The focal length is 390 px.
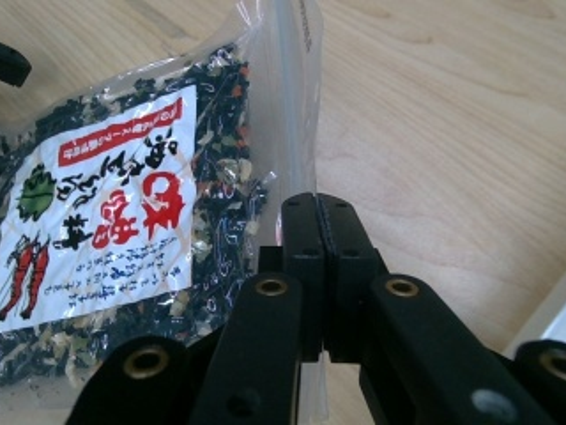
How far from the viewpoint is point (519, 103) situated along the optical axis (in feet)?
0.71

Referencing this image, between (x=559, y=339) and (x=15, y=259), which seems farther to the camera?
(x=15, y=259)

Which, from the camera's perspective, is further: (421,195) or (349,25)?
(349,25)

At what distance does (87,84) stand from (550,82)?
28.5 centimetres

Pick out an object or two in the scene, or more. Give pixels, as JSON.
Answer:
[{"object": "bag", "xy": [101, 202]}]

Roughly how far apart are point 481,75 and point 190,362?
0.24 metres

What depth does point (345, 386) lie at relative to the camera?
173 mm

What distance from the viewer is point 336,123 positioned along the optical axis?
0.731 ft

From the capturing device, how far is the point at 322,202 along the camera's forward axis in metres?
0.12

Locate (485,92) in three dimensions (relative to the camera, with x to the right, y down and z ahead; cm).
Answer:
(11.7, -6.9, 22.1)

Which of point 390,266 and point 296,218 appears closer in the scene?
point 296,218

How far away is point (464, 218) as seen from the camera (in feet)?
0.64

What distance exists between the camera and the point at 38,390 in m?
0.18

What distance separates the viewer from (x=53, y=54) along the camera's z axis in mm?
263

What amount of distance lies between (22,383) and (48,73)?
195 mm

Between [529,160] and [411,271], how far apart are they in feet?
0.30

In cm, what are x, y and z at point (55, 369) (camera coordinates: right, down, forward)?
(-10.6, 7.3, 17.6)

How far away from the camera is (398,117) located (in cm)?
22.1
